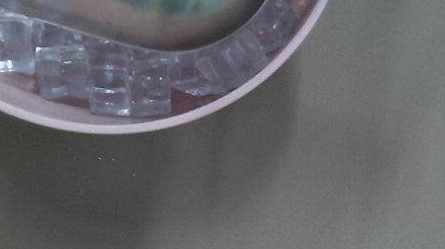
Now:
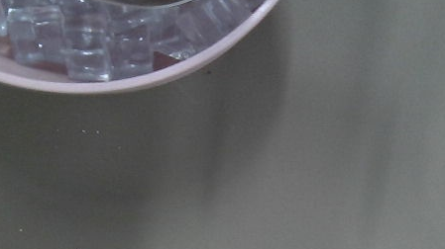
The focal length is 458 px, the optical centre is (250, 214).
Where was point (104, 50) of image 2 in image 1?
[126, 88]
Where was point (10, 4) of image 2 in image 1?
[39, 43]
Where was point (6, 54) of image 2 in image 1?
[32, 89]
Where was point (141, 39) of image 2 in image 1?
[160, 78]
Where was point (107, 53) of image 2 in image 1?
[128, 90]
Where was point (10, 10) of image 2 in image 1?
[38, 49]
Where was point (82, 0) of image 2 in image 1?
[106, 41]
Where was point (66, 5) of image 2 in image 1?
[91, 45]
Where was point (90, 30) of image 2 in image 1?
[113, 68]
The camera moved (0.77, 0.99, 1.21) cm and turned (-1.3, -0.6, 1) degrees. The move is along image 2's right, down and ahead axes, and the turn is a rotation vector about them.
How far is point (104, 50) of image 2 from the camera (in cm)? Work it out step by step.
In image 1: (126, 88)
Lens distortion: small
Corrected for the turn = (126, 88) rotated by (1.3, 0.6, -1) degrees = (128, 79)
Shift in y = 79 − 50 = 29 px
Pixels from centre = 79 − 214 = -135 px
Depth = (focal length × move down − pixels from centre × move ahead) ÷ shift = (458 × 0.99 − (-135) × 1.21) ÷ 29 = (453.42 − (-163.35)) ÷ 29 = 616.77 ÷ 29 = 21.3 cm
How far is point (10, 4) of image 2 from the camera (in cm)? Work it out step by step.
In image 1: (39, 43)
Lens distortion: small
Corrected for the turn = (39, 43) rotated by (1.3, 0.6, -1) degrees = (40, 36)
Shift in y = 36 − 4 = 32 px
Pixels from centre = 36 − 214 = -178 px
Depth = (focal length × move down − pixels from centre × move ahead) ÷ shift = (458 × 0.99 − (-178) × 1.21) ÷ 32 = (453.42 − (-215.38)) ÷ 32 = 668.8 ÷ 32 = 20.9 cm
